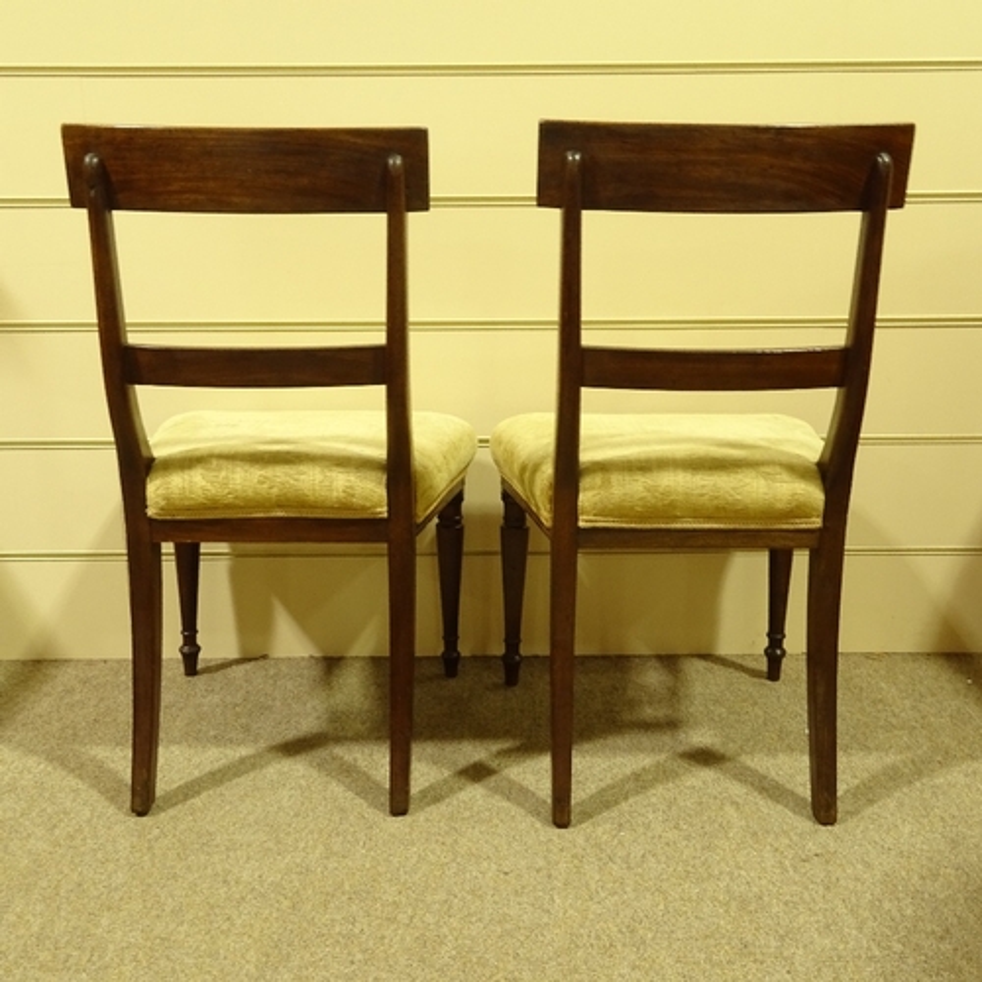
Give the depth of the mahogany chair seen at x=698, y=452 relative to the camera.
Approximately 76.2 inches.
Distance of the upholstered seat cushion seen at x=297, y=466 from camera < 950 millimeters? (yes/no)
No.
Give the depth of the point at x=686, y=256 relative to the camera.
Approximately 91.5 inches.
